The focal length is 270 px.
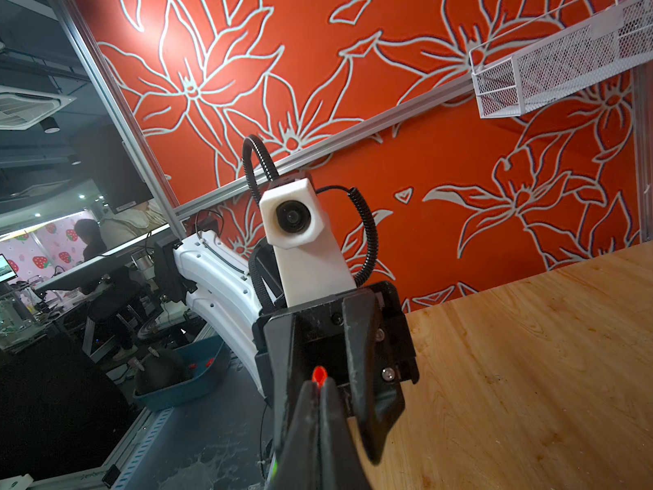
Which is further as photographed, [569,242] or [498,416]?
[569,242]

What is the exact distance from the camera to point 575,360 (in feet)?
1.439

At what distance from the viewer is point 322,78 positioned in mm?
577

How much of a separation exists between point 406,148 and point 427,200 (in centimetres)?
12.6

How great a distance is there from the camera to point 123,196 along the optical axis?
2.454ft

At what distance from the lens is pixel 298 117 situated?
605 mm

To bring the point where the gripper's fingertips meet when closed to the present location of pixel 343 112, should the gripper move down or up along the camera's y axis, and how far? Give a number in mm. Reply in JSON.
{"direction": "up", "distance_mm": 321}

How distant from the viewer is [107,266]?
76.4 centimetres

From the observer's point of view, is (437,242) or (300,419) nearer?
(300,419)

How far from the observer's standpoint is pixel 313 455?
66 mm

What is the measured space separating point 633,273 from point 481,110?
412mm

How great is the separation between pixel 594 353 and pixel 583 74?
401mm

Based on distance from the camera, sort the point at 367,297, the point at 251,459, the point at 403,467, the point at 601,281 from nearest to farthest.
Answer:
the point at 367,297 → the point at 403,467 → the point at 251,459 → the point at 601,281

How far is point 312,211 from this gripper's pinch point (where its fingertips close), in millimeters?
104

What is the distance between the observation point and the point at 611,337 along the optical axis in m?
0.449

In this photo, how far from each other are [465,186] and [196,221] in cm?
64.4

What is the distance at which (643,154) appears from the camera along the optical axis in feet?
1.927

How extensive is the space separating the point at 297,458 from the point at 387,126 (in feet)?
1.970

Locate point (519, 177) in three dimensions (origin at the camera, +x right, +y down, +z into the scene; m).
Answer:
(0.434, -0.142, 0.624)

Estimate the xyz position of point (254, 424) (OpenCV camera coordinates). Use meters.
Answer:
(-0.148, 0.339, 0.562)

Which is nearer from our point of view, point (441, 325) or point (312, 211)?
point (312, 211)

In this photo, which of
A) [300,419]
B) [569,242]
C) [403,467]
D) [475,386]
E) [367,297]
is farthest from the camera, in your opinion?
[569,242]

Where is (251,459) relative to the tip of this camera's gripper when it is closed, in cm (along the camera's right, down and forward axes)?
(-13.3, 30.9, 39.9)

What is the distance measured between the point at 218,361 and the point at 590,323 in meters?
0.799

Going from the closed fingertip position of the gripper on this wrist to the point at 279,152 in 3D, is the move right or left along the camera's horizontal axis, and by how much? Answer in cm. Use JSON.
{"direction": "left", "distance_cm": 10.8}

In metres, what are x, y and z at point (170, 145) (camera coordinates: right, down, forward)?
(-0.373, -0.221, 0.640)

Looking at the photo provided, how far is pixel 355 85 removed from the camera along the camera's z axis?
579 mm
